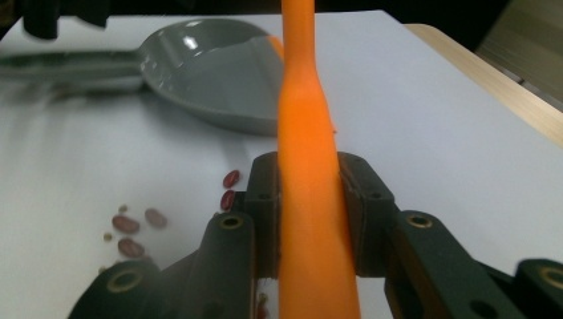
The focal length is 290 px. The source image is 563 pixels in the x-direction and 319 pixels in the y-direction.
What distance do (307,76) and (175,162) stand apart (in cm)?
14.3

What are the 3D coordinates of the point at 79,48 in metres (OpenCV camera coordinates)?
(-0.219, -0.120, 0.310)

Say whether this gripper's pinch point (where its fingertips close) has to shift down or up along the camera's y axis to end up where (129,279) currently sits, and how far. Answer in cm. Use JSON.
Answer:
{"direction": "down", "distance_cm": 1.8}

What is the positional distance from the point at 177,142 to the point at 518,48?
149.4 cm

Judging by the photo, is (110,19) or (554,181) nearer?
(554,181)

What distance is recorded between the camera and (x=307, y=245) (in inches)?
3.06

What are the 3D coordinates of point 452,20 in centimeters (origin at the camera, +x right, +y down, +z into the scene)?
(57.3, -46.3, 95.9)

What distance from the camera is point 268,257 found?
0.252 ft

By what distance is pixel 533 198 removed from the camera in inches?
8.43

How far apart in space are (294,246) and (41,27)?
0.295 meters

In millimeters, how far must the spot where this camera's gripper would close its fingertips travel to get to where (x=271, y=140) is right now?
125

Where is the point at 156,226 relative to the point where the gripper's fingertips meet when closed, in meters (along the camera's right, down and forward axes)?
(-0.084, 0.034, 0.061)

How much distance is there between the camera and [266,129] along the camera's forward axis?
0.227 metres

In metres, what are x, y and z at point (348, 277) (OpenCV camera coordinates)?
(0.018, 0.031, 0.075)

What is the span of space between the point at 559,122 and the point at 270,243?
398 mm

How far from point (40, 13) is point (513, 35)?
1547 mm

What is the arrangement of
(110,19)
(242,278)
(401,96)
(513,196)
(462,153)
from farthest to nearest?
(110,19) → (401,96) → (462,153) → (513,196) → (242,278)

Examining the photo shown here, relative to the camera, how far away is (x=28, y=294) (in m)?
0.143

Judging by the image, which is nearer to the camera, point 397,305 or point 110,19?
point 397,305

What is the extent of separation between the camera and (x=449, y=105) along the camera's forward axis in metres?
0.292

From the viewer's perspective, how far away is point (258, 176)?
0.088 meters

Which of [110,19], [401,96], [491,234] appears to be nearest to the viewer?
[491,234]

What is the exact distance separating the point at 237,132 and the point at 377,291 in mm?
152

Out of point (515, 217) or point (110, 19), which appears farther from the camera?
point (110, 19)

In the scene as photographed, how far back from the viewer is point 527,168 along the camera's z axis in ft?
0.776

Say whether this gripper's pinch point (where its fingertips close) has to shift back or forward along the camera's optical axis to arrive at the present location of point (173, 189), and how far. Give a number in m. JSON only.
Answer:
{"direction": "forward", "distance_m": 0.081}

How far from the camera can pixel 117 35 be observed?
0.338 metres
